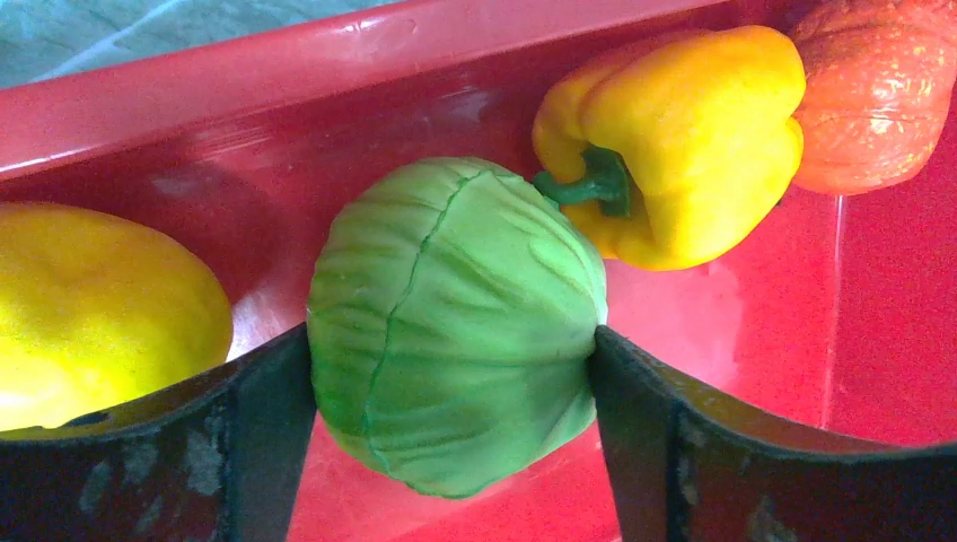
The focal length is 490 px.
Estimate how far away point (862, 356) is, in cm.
26.6
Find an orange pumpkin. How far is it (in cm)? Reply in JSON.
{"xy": [875, 44], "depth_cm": 15.6}
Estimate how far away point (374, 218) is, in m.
0.116
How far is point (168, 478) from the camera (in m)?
0.067
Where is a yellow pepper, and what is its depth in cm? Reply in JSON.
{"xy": [669, 138], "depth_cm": 12.6}
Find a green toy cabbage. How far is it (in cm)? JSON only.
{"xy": [459, 309], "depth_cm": 10.8}
